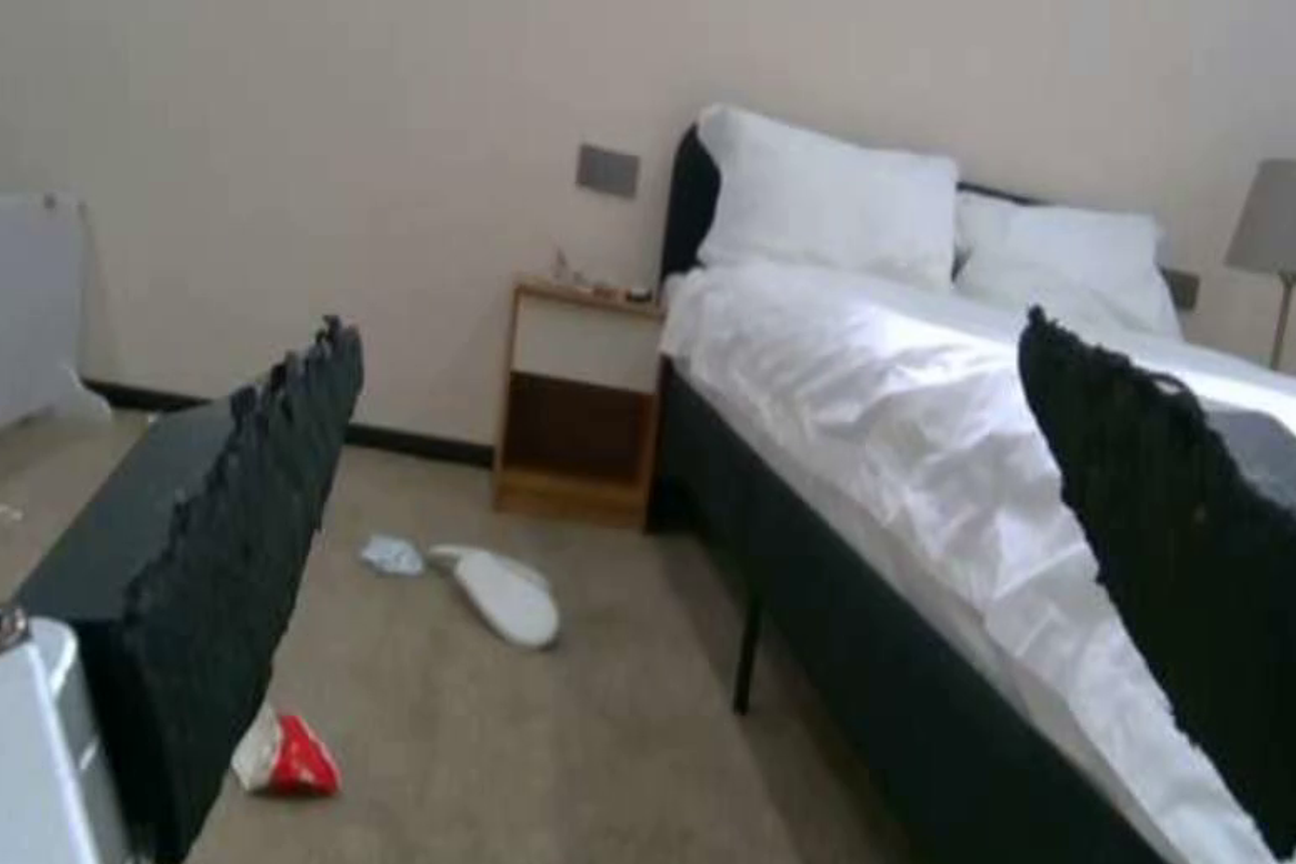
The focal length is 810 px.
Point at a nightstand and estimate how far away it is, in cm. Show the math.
Pixel: (576, 444)
Opposite edges: (504, 393), (658, 410)
Size in pixels = sqrt((658 - 504)**2 + (410 - 393)**2) = 155 px
True size ~ 39.9 cm
Distance from the camera = focal length * true size / size in pixels = 810 * 39.9 / 155 = 208.5 cm
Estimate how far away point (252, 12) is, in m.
2.074
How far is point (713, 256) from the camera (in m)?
2.139
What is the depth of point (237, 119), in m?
2.099
